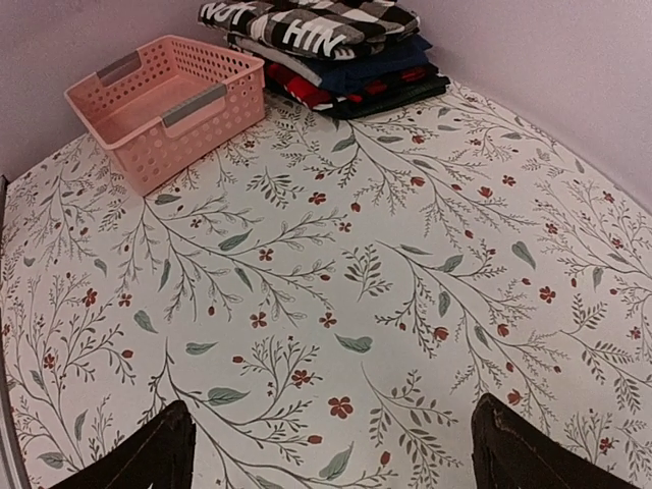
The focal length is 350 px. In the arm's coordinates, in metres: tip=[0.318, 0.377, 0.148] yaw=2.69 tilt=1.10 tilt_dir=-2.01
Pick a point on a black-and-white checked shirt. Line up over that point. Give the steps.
Black-and-white checked shirt: at (327, 30)
Where the gripper would land: (341, 448)
Gap right in the image: about 0.004 m
Gap up in the image: about 0.369 m
Image right, in the arm's axes = (cos(yaw), sin(yaw)) = (cos(2.69), sin(2.69)) = (-0.900, 0.436)
Image up, in the arm's axes = (-sin(yaw), cos(yaw)) = (-0.436, -0.900)
Move = gap right * image right + gap up * image up = 0.004 * (-0.900, 0.436) + 0.369 * (-0.436, -0.900) = (-0.164, -0.330) m
New position = tip + move = (0.318, 0.377) + (-0.164, -0.330) = (0.154, 0.047) m
Length of the move = sqrt((-0.164)^2 + (-0.330)^2) = 0.369 m
Lined up before moving (within 0.02 m)? 0.369 >= 0.02, so no
